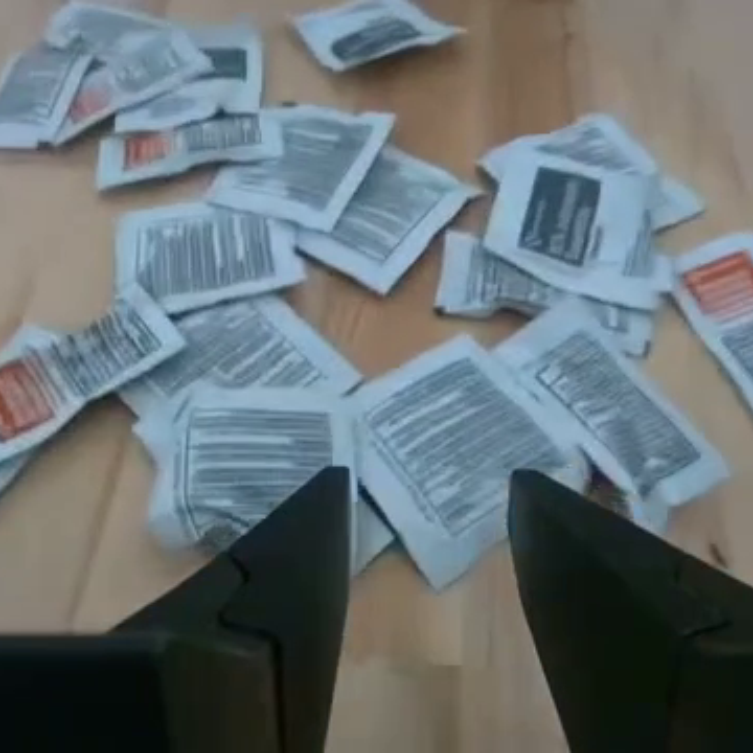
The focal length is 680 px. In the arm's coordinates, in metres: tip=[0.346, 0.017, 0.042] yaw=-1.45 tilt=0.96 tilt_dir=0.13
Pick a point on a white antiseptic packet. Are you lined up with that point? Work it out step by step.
White antiseptic packet: pixel (411, 199)
Going straight down, the gripper lands at: (416, 590)
Gap right in the image ≈ 0.003 m
Gap up in the image ≈ 0.121 m
Image right, in the arm's axes = (cos(yaw), sin(yaw)) = (cos(-1.45), sin(-1.45)) = (0.121, -0.993)
Image up, in the arm's axes = (-sin(yaw), cos(yaw)) = (0.993, 0.121)
Move = gap right · image right + gap up · image up = 0.003 · (0.121, -0.993) + 0.121 · (0.993, 0.121) = (0.121, 0.012) m
Target = tip + move = (0.346, 0.017) + (0.121, 0.012) = (0.467, 0.029) m
Distance to move = √(0.121² + 0.012²) = 0.122 m
Lined up (within 0.02 m)? 0.122 ≥ 0.02, so no
